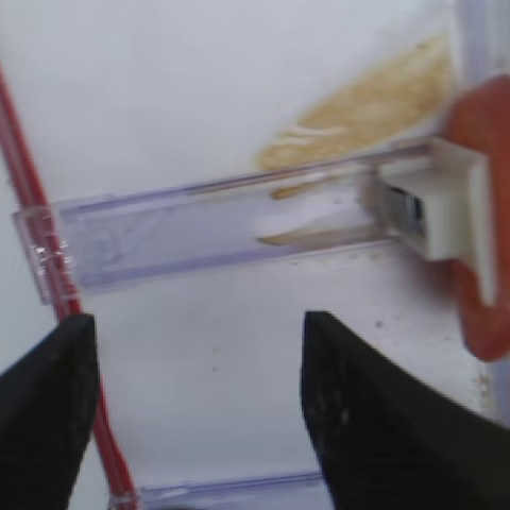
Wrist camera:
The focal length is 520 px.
In the wrist view, how should the gripper be shifted to sit in line with the tomato slice?
(A) 81 millimeters left, then 45 millimeters up (B) 81 millimeters right, then 45 millimeters down (C) 81 millimeters left, then 45 millimeters down (D) 81 millimeters right, then 45 millimeters up
D

Is the tomato slice beyond where the jaws end up after a 80 millimeters advance along their pointing direction?
(A) Yes (B) No
B

